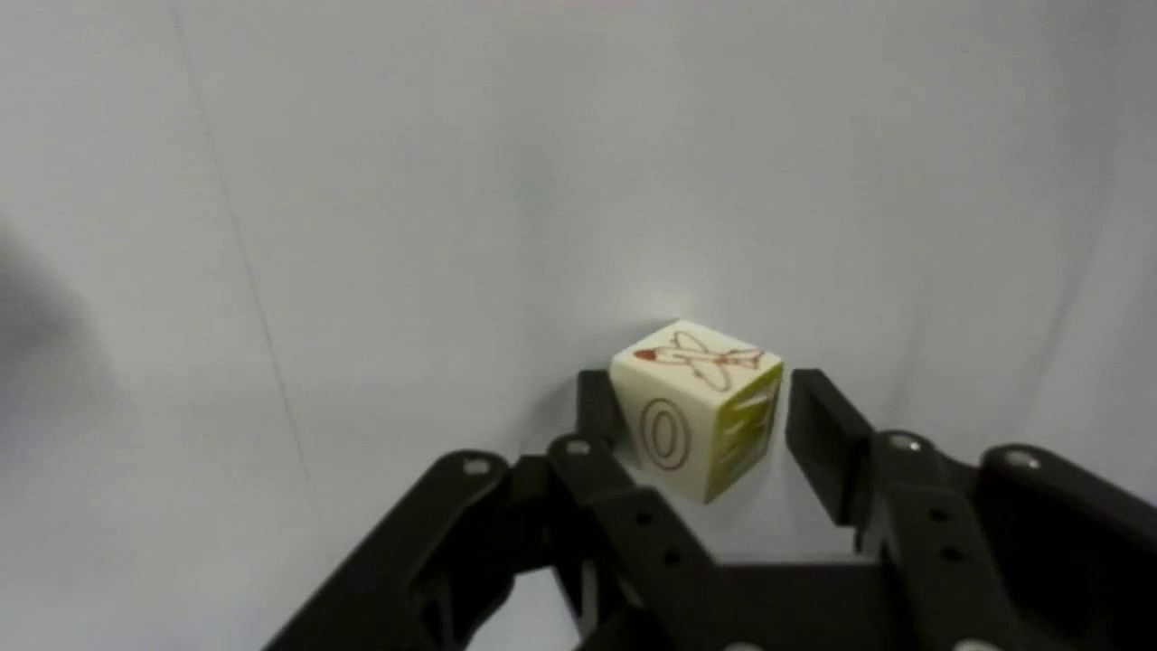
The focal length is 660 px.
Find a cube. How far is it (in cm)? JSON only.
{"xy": [697, 378], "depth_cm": 14.3}
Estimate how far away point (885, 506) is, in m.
0.100
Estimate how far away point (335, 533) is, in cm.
15.2
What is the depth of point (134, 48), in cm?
9.9
